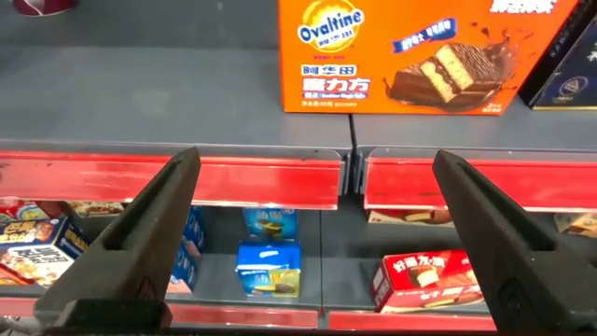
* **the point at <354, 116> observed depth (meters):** 0.25
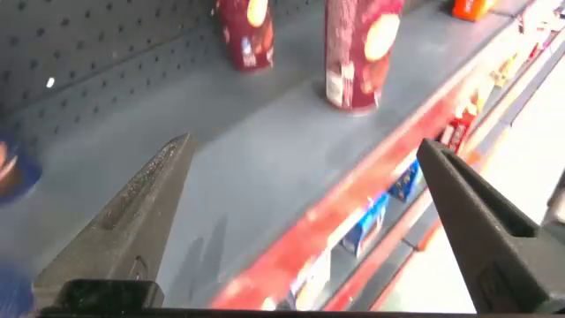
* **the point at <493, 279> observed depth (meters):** 0.08
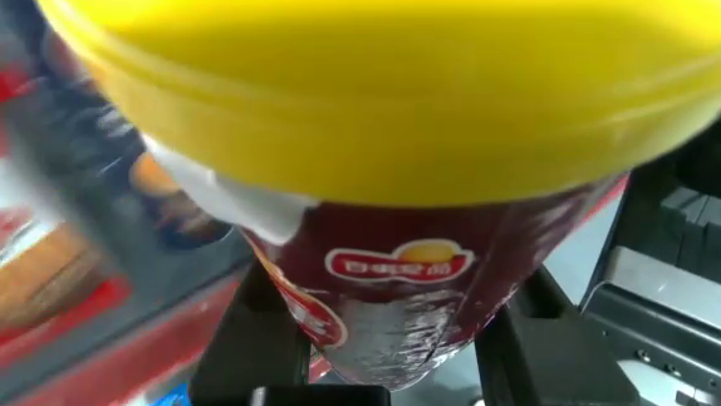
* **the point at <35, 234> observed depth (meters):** 0.17
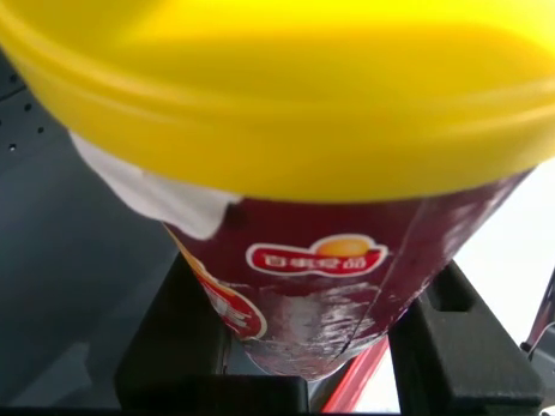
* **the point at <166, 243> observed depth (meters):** 0.29
